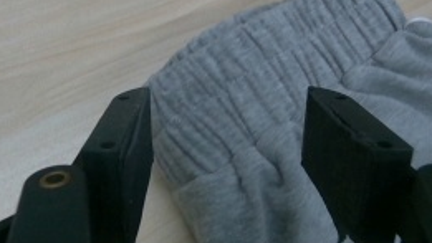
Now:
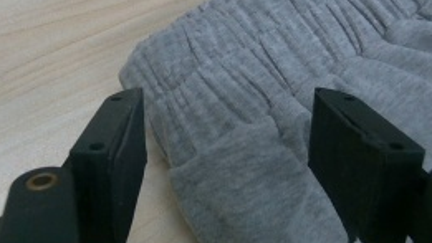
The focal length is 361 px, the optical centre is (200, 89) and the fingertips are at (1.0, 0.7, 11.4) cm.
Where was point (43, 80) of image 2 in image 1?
[78, 98]
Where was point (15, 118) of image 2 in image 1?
[54, 131]
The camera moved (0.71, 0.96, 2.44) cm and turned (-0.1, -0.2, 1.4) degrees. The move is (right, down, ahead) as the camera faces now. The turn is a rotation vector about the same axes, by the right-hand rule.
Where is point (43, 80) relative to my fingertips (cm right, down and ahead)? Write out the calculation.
Same point in image 1: (78, 98)
Lens distortion: small
Corrected for the turn = (78, 98) rotated by (0.1, 0.2, -1.4) degrees = (80, 100)
Parallax in x = 80 - 43 = 37 px
Pixels from centre = 80 - 200 = -120 px
Depth = (focal length × move right - pixels from centre × move ahead) / parallax = (361 × 0.71 - (-120) × 2.44) / 37 = (256.31 - (-292.8)) / 37 = 549.11 / 37 = 14.8 cm
Right of the camera = (x - centre x) × depth / focal length = (43 - 200) × 14.8 / 361 = -6.4 cm
Down from the camera = (y - centre y) × depth / focal length = (80 - 89) × 14.8 / 361 = -0.4 cm
Offset = (right, down, depth) - fingertips = (-6.4, -0.4, 14.8) - (1.0, 0.7, 11.4) = (-7.4, -1.1, 3.4) cm
If I closed now, would that point be between the fingertips? no
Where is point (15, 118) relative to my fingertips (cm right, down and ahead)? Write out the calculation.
Same point in image 1: (54, 131)
Lens distortion: small
Corrected for the turn = (54, 131) rotated by (0.1, 0.2, -1.4) degrees = (57, 134)
Parallax in x = 57 - 15 = 42 px
Pixels from centre = 57 - 200 = -143 px
Depth = (focal length × move right - pixels from centre × move ahead) / parallax = (361 × 0.71 - (-143) × 2.44) / 42 = (256.31 - (-348.92)) / 42 = 605.23 / 42 = 14.4 cm
Right of the camera = (x - centre x) × depth / focal length = (15 - 200) × 14.4 / 361 = -7.4 cm
Down from the camera = (y - centre y) × depth / focal length = (118 - 89) × 14.4 / 361 = 1.2 cm
Offset = (right, down, depth) - fingertips = (-7.4, 1.2, 14.4) - (1.0, 0.7, 11.4) = (-8.4, 0.5, 3.0) cm
If I closed now, would that point be between the fingertips? no
